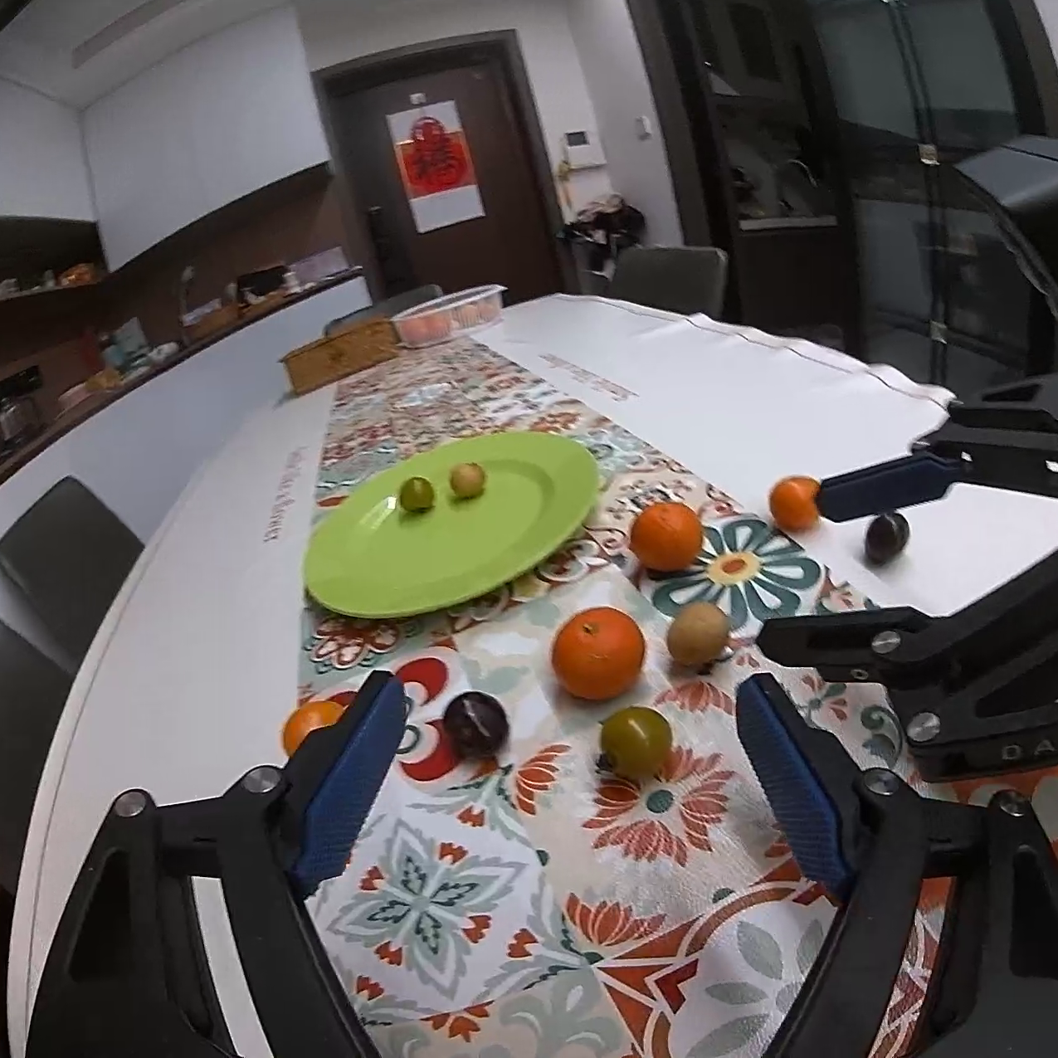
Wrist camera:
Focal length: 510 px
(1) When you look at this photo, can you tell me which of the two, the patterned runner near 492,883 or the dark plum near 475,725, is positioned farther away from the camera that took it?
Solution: the dark plum
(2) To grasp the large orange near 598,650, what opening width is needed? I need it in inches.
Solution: 1.5 inches
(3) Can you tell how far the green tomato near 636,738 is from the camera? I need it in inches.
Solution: 6.8 inches
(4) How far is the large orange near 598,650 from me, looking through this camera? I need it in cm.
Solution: 20.1 centimeters
